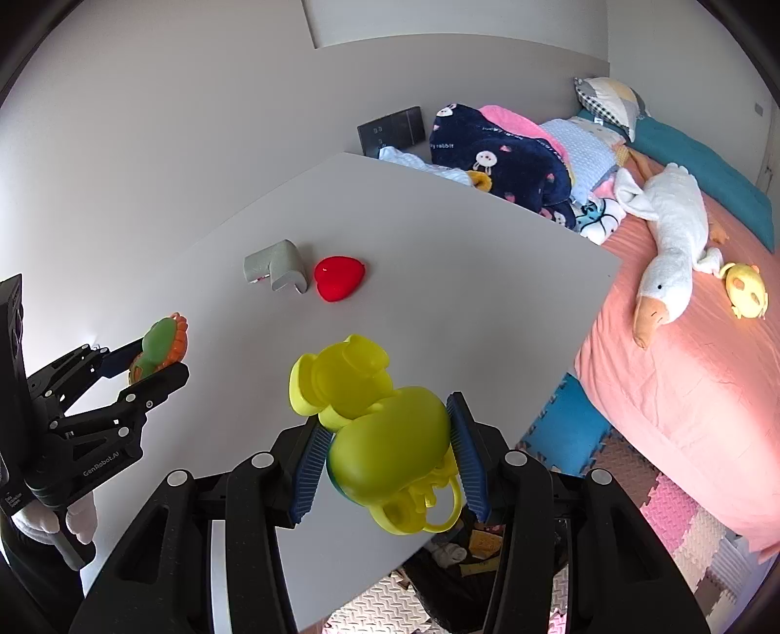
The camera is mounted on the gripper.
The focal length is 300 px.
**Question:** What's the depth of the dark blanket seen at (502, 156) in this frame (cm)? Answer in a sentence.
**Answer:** From where the picture was taken, the dark blanket seen at (502, 156) is about 44.4 cm away.

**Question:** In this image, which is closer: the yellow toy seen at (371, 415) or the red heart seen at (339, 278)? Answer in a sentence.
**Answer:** Of the two, the yellow toy seen at (371, 415) and the red heart seen at (339, 278), the one nearest the camera is the yellow toy.

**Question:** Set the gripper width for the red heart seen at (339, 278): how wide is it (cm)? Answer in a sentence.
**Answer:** The estimated width of the red heart seen at (339, 278) is 4.5 cm.

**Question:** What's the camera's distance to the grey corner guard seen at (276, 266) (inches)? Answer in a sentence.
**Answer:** The distance from the camera to the grey corner guard seen at (276, 266) is 10.5 in.

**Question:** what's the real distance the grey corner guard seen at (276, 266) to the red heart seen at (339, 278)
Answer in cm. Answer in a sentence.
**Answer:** distance from the grey corner guard seen at (276, 266) to the red heart seen at (339, 278) is roughly 6.8 cm

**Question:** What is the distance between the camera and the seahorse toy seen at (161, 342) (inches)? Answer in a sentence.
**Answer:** The distance between the lens and the seahorse toy seen at (161, 342) is 6.2 in.

